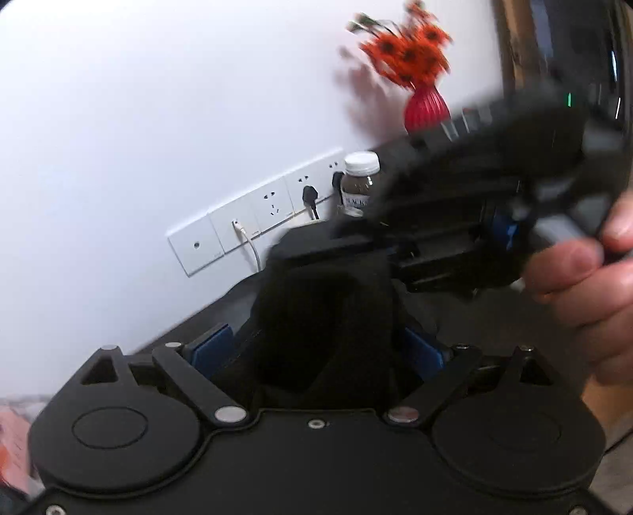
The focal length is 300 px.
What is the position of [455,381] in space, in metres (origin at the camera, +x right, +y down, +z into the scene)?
(0.039, 0.034, 0.071)

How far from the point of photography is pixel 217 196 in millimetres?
528

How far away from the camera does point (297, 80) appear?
0.526 metres

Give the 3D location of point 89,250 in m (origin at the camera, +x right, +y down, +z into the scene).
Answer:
(-0.400, -0.018, 0.408)

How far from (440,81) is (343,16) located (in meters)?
0.425

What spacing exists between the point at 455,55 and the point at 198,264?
1.048m

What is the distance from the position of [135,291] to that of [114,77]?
1.282 feet

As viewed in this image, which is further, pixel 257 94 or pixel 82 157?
pixel 257 94

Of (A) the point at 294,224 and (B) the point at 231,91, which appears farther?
(A) the point at 294,224

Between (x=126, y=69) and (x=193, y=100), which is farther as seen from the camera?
(x=193, y=100)

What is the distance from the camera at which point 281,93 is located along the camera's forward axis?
52.0 centimetres

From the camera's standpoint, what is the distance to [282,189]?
1.959ft

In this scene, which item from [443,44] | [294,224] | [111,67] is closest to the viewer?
[111,67]

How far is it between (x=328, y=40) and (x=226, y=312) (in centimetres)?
61.1

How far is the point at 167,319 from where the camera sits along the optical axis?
545 millimetres

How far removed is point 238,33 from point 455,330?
0.630 m

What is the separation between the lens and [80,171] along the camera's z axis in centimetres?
35.7

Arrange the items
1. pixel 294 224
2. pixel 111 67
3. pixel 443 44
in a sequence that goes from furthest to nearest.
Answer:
1. pixel 294 224
2. pixel 443 44
3. pixel 111 67

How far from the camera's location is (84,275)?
1.353 ft

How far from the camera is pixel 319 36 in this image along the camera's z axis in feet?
1.656

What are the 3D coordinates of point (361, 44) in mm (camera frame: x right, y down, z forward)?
(94, -452, 498)

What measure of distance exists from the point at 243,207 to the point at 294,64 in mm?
315

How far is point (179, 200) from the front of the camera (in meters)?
0.488
